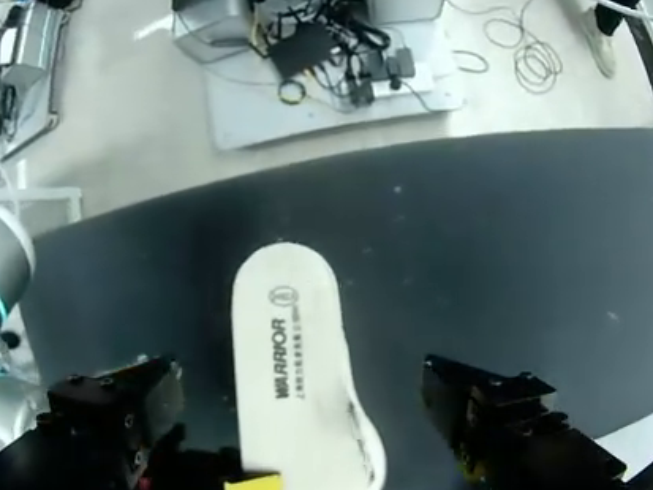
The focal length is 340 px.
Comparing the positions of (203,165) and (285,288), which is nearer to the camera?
(285,288)

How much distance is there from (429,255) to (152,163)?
1148 millimetres

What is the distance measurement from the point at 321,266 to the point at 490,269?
7.64 inches

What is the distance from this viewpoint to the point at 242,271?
19.7 cm

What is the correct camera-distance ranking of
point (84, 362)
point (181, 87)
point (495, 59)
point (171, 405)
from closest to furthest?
1. point (171, 405)
2. point (84, 362)
3. point (495, 59)
4. point (181, 87)

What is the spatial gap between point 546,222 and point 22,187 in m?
2.180

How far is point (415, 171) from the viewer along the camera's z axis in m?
0.301

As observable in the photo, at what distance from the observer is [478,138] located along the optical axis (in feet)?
0.946

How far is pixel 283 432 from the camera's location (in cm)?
18.7

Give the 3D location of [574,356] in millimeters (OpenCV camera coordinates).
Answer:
(289, 126, 291)

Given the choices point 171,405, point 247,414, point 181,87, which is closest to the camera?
point 171,405

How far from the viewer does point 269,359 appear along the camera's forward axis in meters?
0.192

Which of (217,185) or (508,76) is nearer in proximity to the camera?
(217,185)

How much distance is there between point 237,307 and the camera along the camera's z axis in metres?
0.195

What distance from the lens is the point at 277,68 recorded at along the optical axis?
916 mm

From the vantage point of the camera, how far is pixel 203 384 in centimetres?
36.4

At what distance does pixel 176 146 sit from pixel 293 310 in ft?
3.654

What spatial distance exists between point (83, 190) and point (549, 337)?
164.0cm

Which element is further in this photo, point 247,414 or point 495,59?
point 495,59

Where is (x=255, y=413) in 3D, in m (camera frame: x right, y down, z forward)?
(-0.043, 0.106, 0.188)

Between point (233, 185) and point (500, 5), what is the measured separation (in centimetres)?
123.0

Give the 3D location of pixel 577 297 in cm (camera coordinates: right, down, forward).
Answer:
(27.6, 5.6, 28.6)

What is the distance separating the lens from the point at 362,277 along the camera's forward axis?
0.319m
